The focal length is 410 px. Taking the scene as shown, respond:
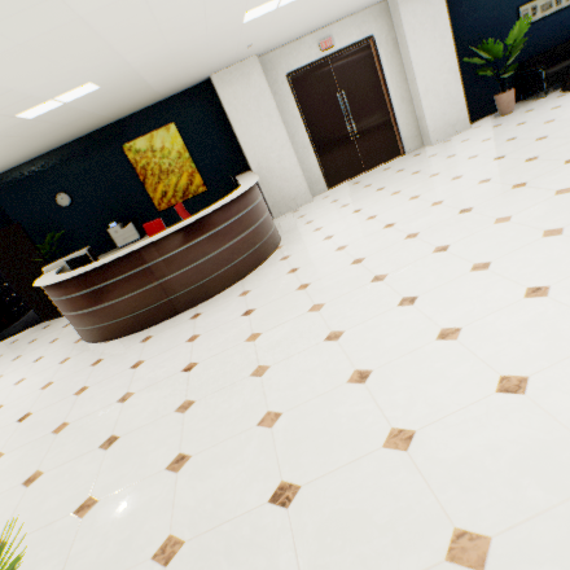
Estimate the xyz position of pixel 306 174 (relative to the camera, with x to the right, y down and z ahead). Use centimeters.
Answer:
(53, -250, 988)

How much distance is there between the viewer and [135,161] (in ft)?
30.4

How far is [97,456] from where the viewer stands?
359 cm

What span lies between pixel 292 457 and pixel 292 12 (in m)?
6.35

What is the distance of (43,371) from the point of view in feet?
21.4

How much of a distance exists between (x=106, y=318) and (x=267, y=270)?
2465 mm

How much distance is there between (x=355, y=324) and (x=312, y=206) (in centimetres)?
573

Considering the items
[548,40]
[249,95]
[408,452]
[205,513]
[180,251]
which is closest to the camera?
[408,452]

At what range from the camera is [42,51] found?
12.5ft

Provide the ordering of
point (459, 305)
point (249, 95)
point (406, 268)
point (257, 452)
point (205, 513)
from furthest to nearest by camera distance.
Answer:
1. point (249, 95)
2. point (406, 268)
3. point (459, 305)
4. point (257, 452)
5. point (205, 513)

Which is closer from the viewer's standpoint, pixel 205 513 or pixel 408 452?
pixel 408 452

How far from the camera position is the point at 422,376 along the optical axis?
274 centimetres

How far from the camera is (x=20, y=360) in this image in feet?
25.2

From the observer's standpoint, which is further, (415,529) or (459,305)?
(459,305)

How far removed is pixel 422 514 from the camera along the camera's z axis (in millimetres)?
1848

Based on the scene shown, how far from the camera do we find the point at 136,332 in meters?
6.30

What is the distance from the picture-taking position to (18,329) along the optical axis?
10.4m

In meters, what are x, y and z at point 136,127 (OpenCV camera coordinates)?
(-3.01, -3.16, 9.13)

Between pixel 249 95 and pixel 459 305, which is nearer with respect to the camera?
pixel 459 305

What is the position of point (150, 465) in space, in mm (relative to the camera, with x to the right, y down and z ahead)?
(-1028, 1404, 3142)

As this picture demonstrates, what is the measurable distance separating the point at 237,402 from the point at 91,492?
4.23 feet

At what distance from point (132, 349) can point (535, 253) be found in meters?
4.93

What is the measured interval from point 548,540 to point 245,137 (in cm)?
879
